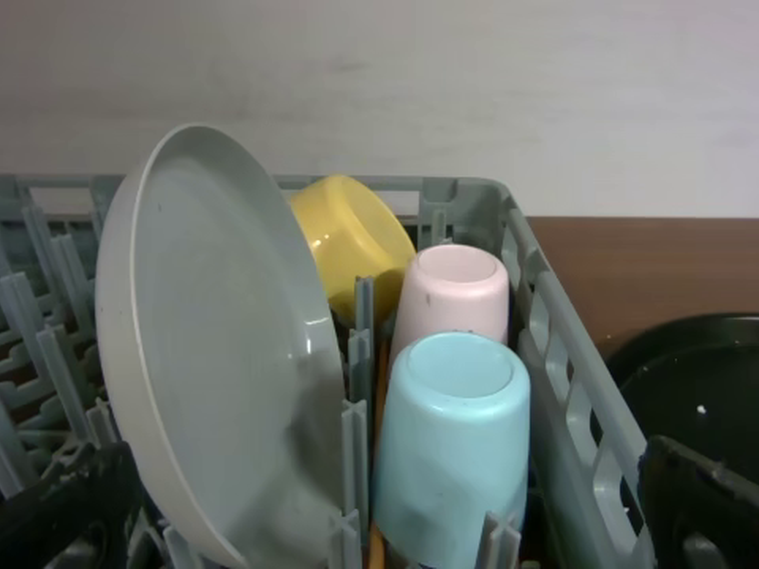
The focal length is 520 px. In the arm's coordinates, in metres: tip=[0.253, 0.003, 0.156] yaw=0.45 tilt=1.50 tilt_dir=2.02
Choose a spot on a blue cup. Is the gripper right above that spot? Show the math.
Blue cup: at (453, 443)
Where the gripper would land: below the picture
Error right in the picture: about 0.024 m
Error up in the picture: about 0.074 m
Picture right, in the arm's axes = (cos(yaw), sin(yaw)) = (cos(0.45), sin(0.45)) = (0.900, 0.435)
Picture up, in the arm's axes = (-sin(yaw), cos(yaw)) = (-0.435, 0.900)
Move = error right * picture right + error up * picture up = 0.024 * (0.900, 0.435) + 0.074 * (-0.435, 0.900) = (-0.011, 0.077) m
New position = tip + move = (0.253, 0.003) + (-0.011, 0.077) = (0.242, 0.080) m
Length of the move = sqrt((-0.011)^2 + 0.077^2) = 0.078 m
Lined up (within 0.02 m)? 0.078 >= 0.02, so no
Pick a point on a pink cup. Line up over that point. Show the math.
Pink cup: at (453, 299)
Where the gripper would land: below the picture
Error right in the picture: about 0.032 m
Error up in the picture: about 0.163 m
Picture right, in the arm's axes = (cos(yaw), sin(yaw)) = (cos(0.45), sin(0.45)) = (0.900, 0.435)
Picture up, in the arm's axes = (-sin(yaw), cos(yaw)) = (-0.435, 0.900)
Move = error right * picture right + error up * picture up = 0.032 * (0.900, 0.435) + 0.163 * (-0.435, 0.900) = (-0.042, 0.161) m
New position = tip + move = (0.253, 0.003) + (-0.042, 0.161) = (0.211, 0.164) m
Length of the move = sqrt((-0.042)^2 + 0.161^2) = 0.166 m
Lined up already (within 0.02 m)? 0.166 >= 0.02, so no
